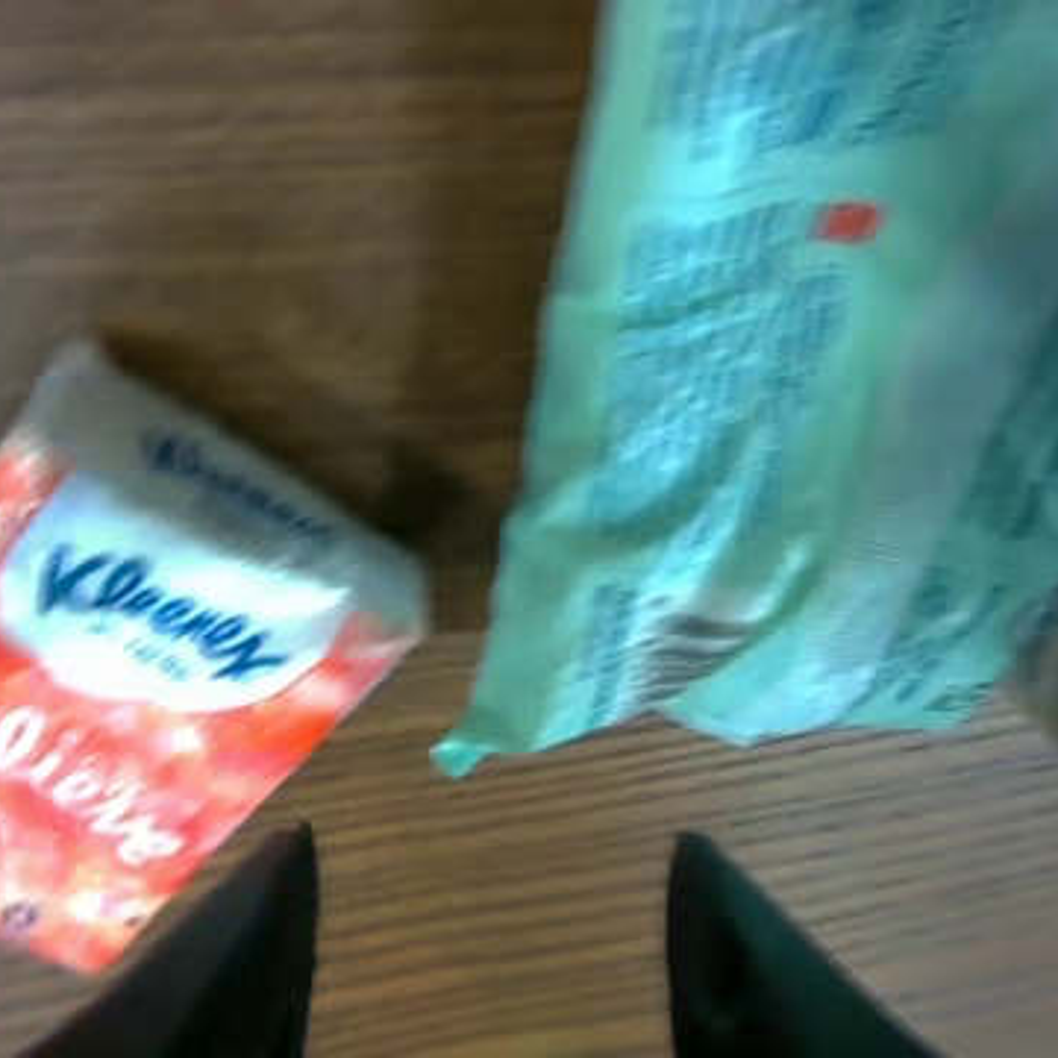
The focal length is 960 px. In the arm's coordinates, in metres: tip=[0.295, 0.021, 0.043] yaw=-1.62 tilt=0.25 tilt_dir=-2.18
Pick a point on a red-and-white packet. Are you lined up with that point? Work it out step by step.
Red-and-white packet: pixel (157, 615)
Going straight down, the gripper lands at: (413, 571)
Gap right in the picture ~ -0.032 m
Gap up in the picture ~ 0.015 m (measured in the arm's xy plane; from this camera angle, the point appears below the landing spot)
Picture right, in the arm's axes = (cos(yaw), sin(yaw)) = (cos(-1.62), sin(-1.62)) = (-0.049, -0.999)
Picture up, in the arm's axes = (-sin(yaw), cos(yaw)) = (0.999, -0.049)
Move = gap right * picture right + gap up * picture up = -0.032 * (-0.049, -0.999) + 0.015 * (0.999, -0.049) = (0.017, 0.031) m
New position = tip + move = (0.295, 0.021) + (0.017, 0.031) = (0.312, 0.052) m
Distance to move = sqrt(0.017**2 + 0.031**2) = 0.035 m
Lined up (within 0.02 m)? 0.035 >= 0.02, so no
